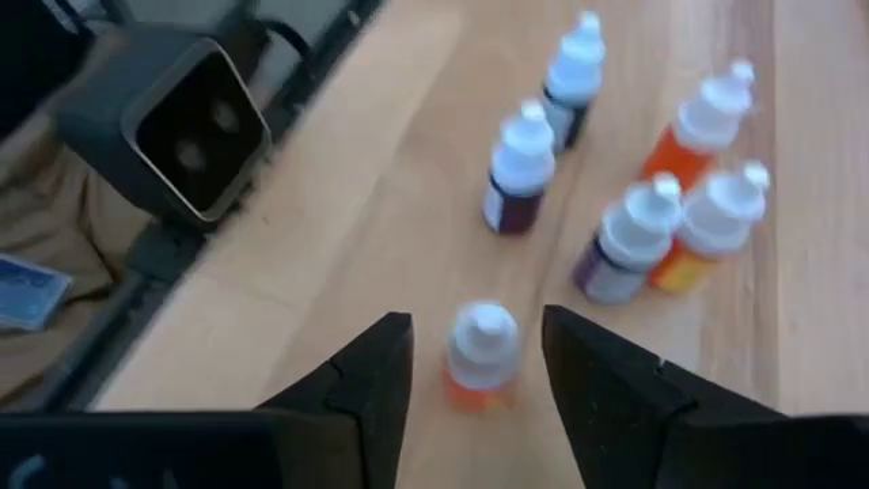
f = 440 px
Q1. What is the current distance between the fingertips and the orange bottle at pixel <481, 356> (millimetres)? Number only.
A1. 20

